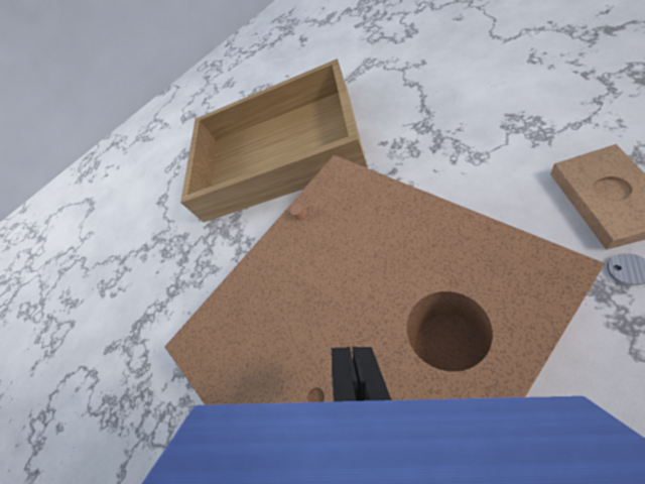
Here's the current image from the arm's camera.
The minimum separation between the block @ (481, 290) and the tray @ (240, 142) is 0.019 m.
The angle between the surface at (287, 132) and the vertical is 90 deg.
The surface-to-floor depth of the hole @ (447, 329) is 0.042 m.
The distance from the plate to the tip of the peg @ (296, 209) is 0.008 m.
